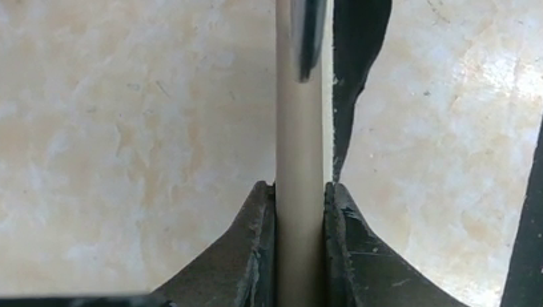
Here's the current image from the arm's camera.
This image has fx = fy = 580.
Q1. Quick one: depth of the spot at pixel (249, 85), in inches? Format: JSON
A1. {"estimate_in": 17.8}

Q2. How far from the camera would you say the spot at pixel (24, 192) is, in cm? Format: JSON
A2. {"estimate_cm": 46.8}

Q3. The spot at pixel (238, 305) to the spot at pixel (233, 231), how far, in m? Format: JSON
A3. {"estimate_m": 0.035}

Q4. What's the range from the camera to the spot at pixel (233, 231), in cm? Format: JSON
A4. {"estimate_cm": 11.2}

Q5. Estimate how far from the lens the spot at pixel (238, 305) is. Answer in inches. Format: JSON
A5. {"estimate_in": 3.0}

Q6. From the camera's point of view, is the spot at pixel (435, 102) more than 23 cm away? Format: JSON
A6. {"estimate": true}

